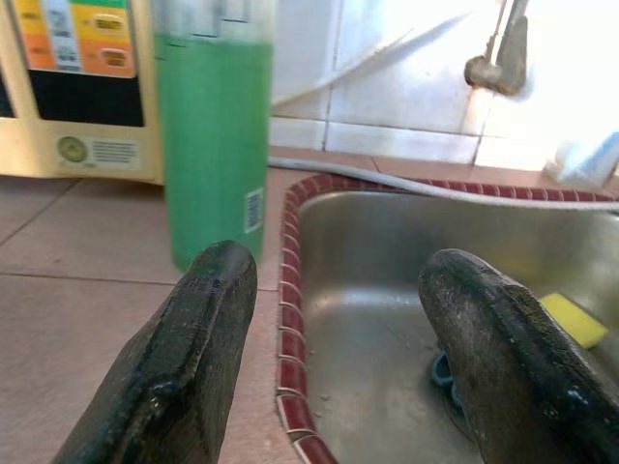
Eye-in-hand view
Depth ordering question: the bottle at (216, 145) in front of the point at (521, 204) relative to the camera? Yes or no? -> yes
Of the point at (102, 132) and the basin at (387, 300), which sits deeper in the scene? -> the basin at (387, 300)
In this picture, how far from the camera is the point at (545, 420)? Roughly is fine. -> about 6 cm
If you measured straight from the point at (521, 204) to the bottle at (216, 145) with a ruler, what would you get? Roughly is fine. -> about 35 cm
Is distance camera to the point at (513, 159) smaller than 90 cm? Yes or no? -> yes
